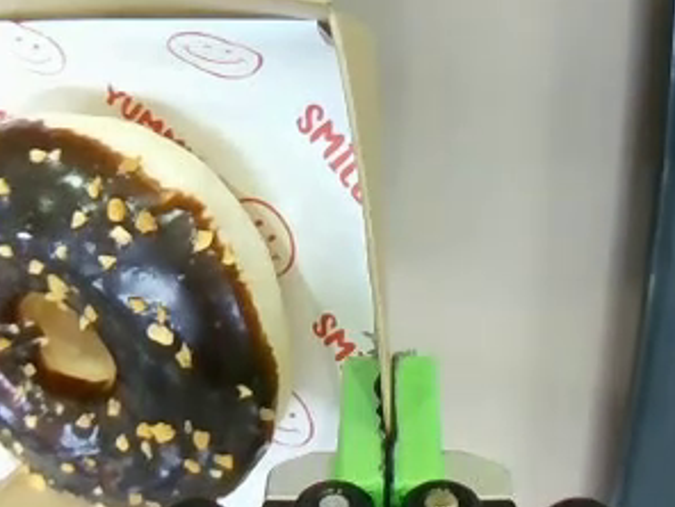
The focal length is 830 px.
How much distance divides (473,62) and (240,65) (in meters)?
0.195

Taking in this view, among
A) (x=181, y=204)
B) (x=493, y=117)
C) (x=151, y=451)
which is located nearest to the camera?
(x=181, y=204)

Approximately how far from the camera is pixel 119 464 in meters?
0.168

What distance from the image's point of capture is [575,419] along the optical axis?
1.233ft

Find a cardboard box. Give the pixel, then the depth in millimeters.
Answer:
(338, 110), 138 millimeters

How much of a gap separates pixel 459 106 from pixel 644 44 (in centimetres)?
7.9

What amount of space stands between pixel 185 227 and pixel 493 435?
0.274m

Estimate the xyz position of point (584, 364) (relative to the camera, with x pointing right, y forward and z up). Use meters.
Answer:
(0.112, 0.365, -0.052)

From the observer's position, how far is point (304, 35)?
13.3cm

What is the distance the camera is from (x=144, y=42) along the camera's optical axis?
0.140m

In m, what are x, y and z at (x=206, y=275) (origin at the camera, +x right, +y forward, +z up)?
(-0.023, 0.145, -0.004)

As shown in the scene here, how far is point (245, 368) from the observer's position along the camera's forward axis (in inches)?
6.00

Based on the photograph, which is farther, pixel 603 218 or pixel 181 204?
pixel 603 218

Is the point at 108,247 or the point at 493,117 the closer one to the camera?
the point at 108,247

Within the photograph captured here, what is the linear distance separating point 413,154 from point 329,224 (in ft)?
0.619

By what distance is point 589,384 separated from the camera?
36.8 cm

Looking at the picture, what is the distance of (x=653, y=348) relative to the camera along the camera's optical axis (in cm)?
34.9

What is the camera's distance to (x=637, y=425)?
1.190ft

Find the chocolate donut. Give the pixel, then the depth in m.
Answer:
(87, 318), 0.154 m
